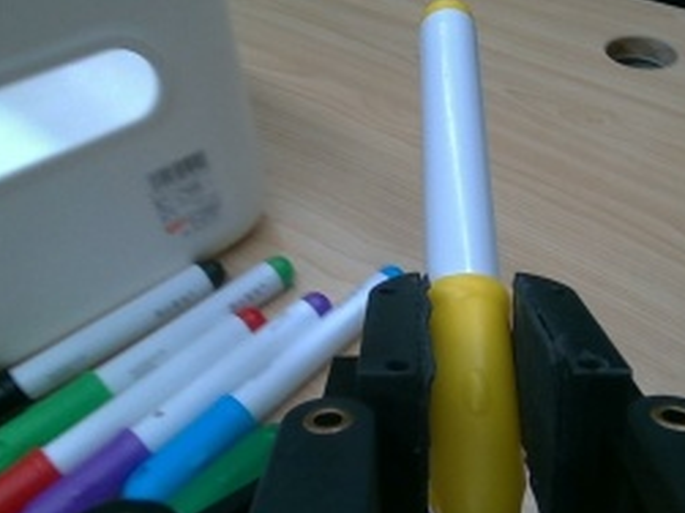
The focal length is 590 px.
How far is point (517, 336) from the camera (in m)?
0.098
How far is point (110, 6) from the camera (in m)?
0.179
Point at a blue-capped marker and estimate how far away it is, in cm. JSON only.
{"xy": [238, 410], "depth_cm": 21.1}
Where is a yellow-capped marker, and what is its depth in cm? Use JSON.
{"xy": [478, 473], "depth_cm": 8.8}
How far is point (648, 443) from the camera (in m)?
0.066
